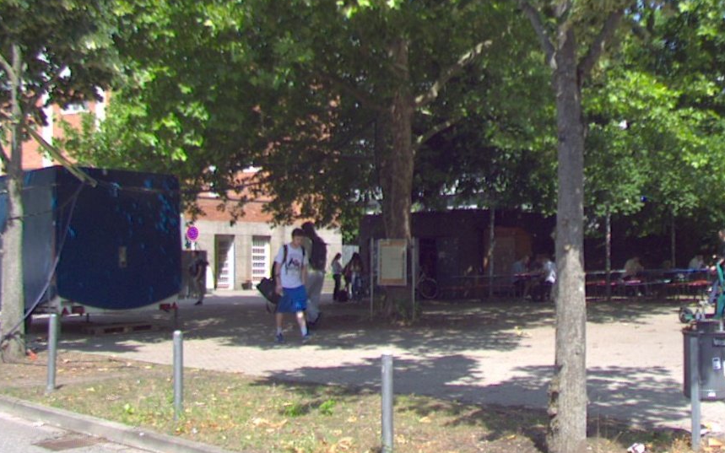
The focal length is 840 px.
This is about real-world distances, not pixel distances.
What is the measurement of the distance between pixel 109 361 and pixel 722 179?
13606 mm

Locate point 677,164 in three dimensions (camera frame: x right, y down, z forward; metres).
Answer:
(7.18, -1.38, 18.68)

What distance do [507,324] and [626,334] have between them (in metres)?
2.94

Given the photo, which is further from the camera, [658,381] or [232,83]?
[232,83]

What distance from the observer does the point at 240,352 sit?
12.3 m

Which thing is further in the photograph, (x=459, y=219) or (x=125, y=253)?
(x=459, y=219)

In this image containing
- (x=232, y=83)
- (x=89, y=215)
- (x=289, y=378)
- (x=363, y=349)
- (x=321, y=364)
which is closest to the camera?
(x=289, y=378)

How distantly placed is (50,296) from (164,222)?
8.22ft

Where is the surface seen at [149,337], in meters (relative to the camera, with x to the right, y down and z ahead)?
(-3.67, 1.90, 15.05)

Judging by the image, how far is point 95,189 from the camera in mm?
15710

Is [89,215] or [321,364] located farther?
[89,215]

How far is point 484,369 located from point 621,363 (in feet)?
5.46

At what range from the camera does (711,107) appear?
14.4 metres

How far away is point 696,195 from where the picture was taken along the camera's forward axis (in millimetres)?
21775

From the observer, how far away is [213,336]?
1512 cm

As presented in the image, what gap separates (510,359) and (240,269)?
1162 inches

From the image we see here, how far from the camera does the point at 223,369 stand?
34.1 ft

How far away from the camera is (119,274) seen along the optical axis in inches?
629

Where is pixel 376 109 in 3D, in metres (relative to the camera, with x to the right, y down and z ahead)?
(0.38, -2.70, 20.11)

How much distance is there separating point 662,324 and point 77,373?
383 inches

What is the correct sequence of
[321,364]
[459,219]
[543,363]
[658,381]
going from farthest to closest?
[459,219], [321,364], [543,363], [658,381]

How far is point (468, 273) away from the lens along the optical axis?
2932cm

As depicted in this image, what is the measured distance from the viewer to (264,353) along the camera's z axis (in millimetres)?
12114
